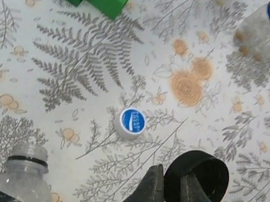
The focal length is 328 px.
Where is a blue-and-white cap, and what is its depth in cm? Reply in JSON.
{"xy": [133, 121], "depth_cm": 32.5}
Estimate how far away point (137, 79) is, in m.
0.36
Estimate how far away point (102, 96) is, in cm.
33.3
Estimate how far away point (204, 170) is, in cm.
14.1
